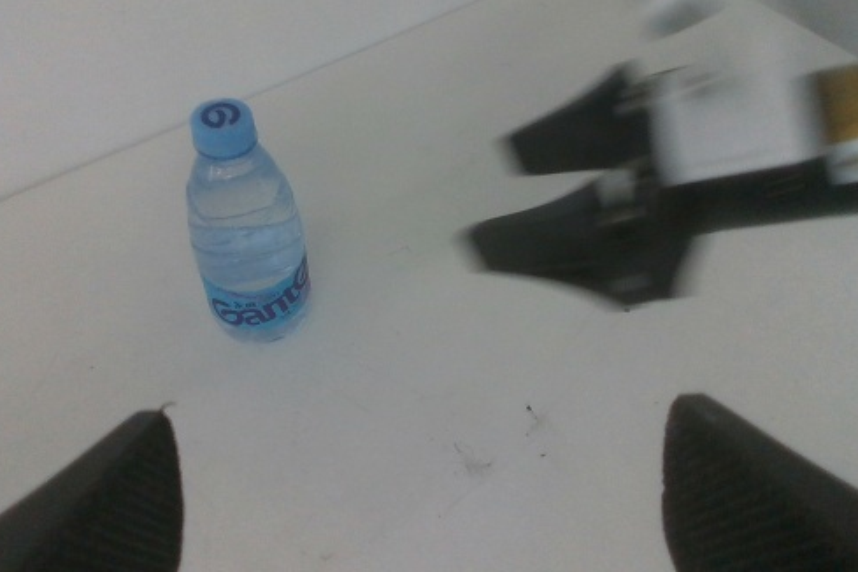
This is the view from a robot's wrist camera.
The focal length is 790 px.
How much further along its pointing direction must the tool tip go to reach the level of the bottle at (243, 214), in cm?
30.7 cm.
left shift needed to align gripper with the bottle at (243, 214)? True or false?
true
